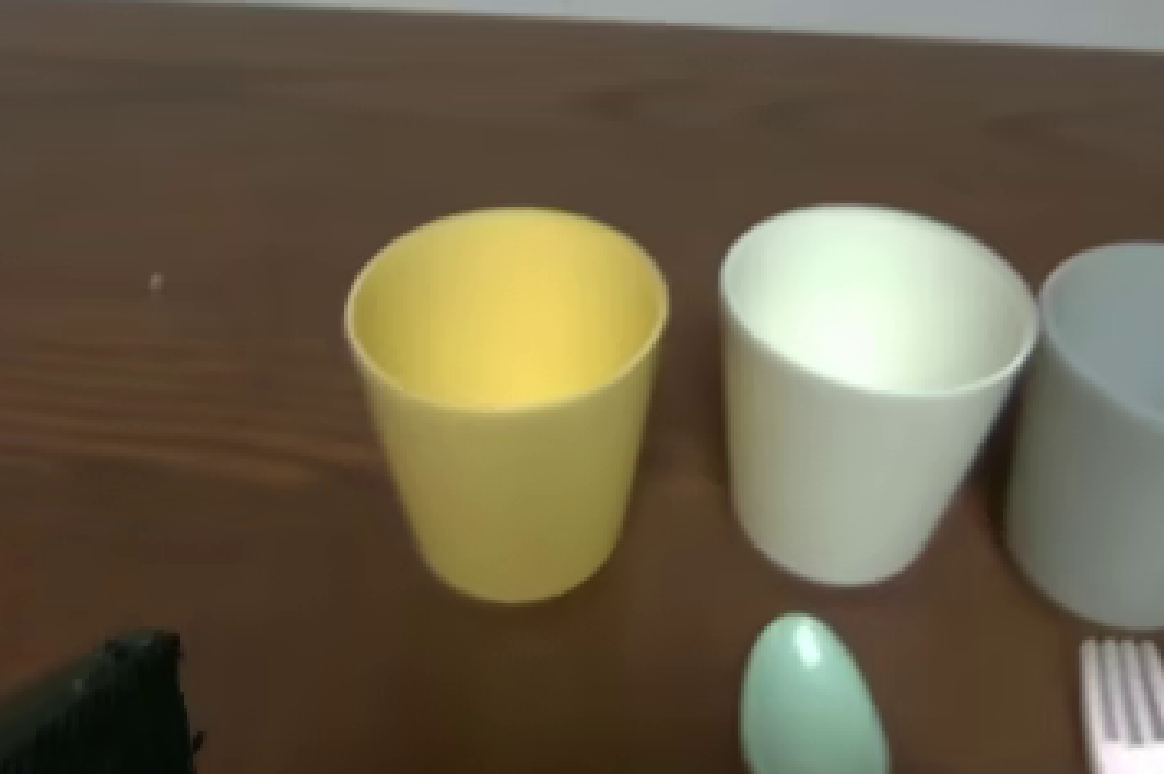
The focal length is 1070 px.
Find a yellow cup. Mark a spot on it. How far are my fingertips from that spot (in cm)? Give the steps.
Where the fingertips would meet: pixel (662, 677), depth ≈ 9.5 cm
Yellow cup: pixel (509, 300), depth ≈ 29.4 cm
Forward = object depth - fingertip depth = 29.4 - 9.5 = 19.9 cm
Right of the fingertips ≈ -4.4 cm
Down from the fingertips ≈ -3.4 cm
Straight-line distance = √(forward² + right² + down²) = √(19.9² + (-4.4)² + (-3.4)²) = 20.7 cm
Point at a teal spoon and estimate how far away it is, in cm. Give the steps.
Position in the image: (808, 710)
Edges: (745, 751), (886, 751)
Size in pixels = 886 - 745 = 141 px
Real size ≈ 3.3 cm
Distance from the camera = focal length × real size / size in pixels = 1070 × 3.3 / 141 = 25.0 cm
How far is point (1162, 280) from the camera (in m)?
0.288
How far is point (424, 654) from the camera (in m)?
0.271
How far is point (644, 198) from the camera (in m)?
0.446
